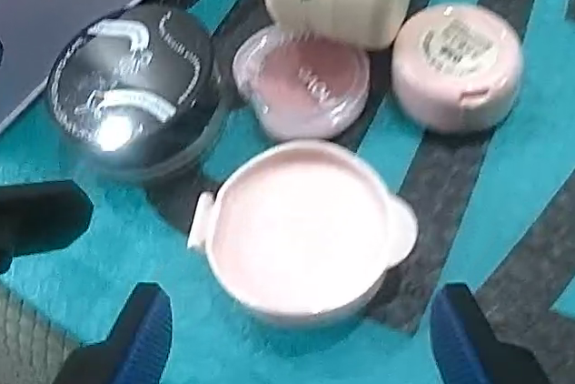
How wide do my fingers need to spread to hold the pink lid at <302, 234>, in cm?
5.7

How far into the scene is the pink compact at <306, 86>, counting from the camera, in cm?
20.7

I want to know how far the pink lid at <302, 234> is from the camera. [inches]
6.5

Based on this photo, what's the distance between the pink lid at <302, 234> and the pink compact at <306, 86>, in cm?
6.3

